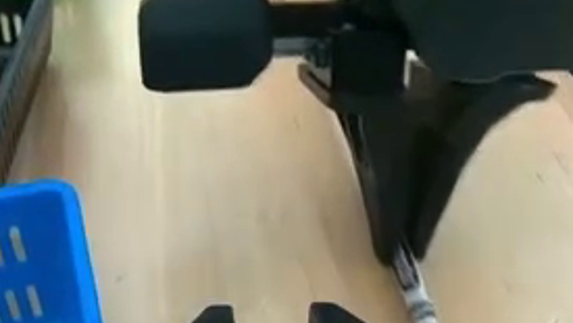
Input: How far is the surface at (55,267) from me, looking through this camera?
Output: 21.0 centimetres
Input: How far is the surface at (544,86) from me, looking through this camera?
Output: 22.6 centimetres
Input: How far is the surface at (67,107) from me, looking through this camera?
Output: 31.8 centimetres
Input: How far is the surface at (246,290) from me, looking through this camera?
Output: 24.7 centimetres
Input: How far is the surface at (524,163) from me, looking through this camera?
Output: 31.2 centimetres
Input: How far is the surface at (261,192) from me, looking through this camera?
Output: 28.5 centimetres
